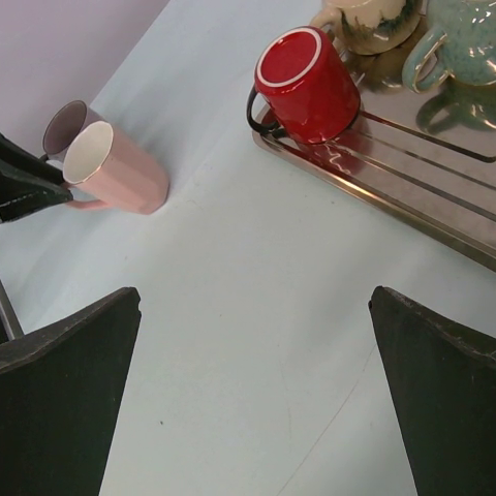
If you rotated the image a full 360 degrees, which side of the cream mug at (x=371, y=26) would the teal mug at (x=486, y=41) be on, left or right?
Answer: Right.
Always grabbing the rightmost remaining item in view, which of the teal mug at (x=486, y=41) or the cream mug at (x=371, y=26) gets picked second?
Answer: The cream mug.
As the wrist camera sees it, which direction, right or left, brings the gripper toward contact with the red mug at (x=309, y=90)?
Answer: Right.
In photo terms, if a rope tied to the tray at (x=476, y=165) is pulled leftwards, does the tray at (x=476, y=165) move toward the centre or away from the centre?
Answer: Toward the centre.
